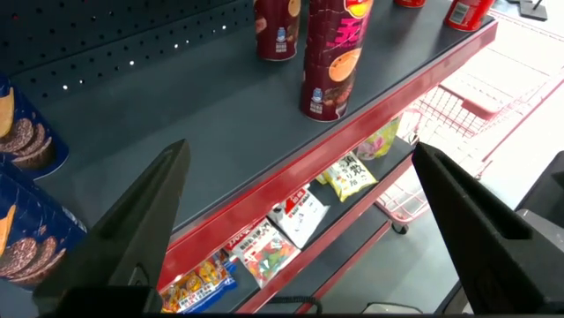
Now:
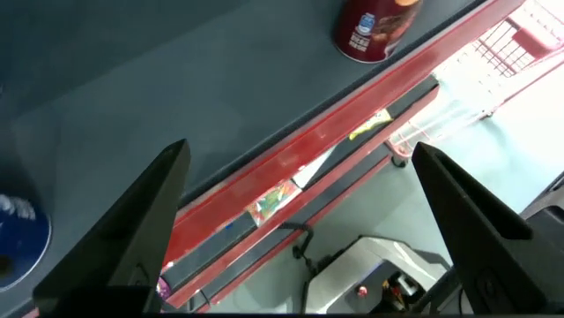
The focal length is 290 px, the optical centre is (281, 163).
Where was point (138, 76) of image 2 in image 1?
[161, 141]
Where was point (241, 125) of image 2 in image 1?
[234, 168]
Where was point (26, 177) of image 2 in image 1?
[78, 212]
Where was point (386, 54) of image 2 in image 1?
[338, 114]
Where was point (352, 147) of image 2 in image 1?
[344, 208]
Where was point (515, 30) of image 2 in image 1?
[461, 100]
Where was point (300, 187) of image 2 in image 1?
[299, 248]
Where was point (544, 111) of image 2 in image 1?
[529, 171]
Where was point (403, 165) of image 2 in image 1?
[404, 231]
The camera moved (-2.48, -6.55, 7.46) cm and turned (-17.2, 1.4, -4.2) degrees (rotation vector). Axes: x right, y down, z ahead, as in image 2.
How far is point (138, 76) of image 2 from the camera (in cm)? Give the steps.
In image 1: (161, 141)
Lens distortion: small
Corrected for the turn = (161, 141) rotated by (17.2, -1.4, 4.2) degrees = (148, 38)
Disparity in y = 38 - 76 = -38 px
Pixels from centre = 38 - 163 = -125 px
Depth = (focal length * move down - pixels from centre * move ahead) / disparity = (290 * (-6.55) - (-125) * 7.46) / (-38) = (-1899.5 - (-932.5)) / (-38) = -967 / (-38) = 25.4 cm
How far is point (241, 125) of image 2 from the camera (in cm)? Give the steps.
In image 1: (234, 168)
Lens distortion: small
Corrected for the turn = (234, 168) rotated by (17.2, -1.4, 4.2) degrees = (228, 75)
Disparity in y = 75 - 125 = -50 px
Pixels from centre = 75 - 163 = -88 px
Depth = (focal length * move down - pixels from centre * move ahead) / disparity = (290 * (-6.55) - (-88) * 7.46) / (-50) = (-1899.5 - (-656.48)) / (-50) = -1243.02 / (-50) = 24.9 cm
